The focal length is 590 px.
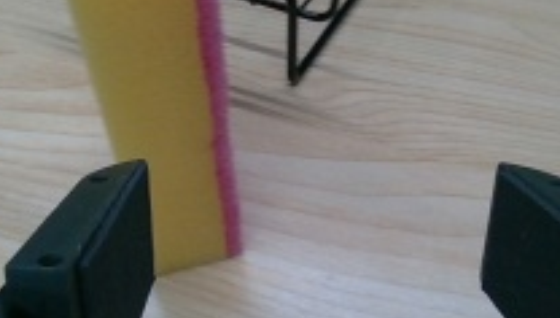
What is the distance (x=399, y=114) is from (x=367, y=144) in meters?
0.02

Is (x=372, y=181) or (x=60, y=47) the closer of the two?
(x=372, y=181)

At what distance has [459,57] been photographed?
0.25 meters

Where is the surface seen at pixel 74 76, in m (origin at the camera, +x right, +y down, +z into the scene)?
(-0.088, -0.035, 0.249)

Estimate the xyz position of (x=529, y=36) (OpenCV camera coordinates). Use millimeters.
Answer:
(111, -54, 264)

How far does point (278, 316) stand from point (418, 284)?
4.4 cm

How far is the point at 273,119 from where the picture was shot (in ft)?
0.75

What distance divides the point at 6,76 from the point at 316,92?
13.2 cm

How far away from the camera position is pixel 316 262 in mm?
184

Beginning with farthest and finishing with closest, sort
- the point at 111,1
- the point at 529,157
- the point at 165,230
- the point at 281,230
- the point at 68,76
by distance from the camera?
the point at 68,76
the point at 529,157
the point at 281,230
the point at 165,230
the point at 111,1

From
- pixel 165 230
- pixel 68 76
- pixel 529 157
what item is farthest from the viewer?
pixel 68 76

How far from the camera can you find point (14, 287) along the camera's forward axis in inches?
2.67

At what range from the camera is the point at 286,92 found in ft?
0.79

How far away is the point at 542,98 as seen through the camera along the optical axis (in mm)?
236

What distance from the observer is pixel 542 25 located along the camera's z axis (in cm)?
26.9

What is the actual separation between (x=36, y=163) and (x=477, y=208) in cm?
15.8

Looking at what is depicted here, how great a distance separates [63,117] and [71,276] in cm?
17.8

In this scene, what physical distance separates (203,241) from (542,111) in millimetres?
144

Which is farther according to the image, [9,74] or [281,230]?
[9,74]

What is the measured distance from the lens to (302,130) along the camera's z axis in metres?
0.22

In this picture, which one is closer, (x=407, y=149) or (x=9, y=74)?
(x=407, y=149)

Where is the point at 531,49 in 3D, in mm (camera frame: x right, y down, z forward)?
(109, -47, 258)

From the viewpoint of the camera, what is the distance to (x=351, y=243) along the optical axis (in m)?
0.19
